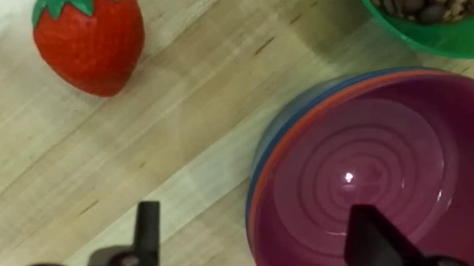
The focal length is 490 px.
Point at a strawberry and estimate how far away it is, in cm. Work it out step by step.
Location: (91, 38)
Opposite edges: (34, 6), (140, 54)
Size in pixels = √((140 − 34)² + (54 − 6)²) = 116 px
Real size ≈ 4.5 cm
Distance = focal length × real size / size in pixels = 490 × 4.5 / 116 = 19.0 cm
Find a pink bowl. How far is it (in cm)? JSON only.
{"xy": [341, 158], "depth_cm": 23.9}
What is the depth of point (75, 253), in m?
0.267
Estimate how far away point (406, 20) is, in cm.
21.2
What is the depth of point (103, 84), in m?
0.202
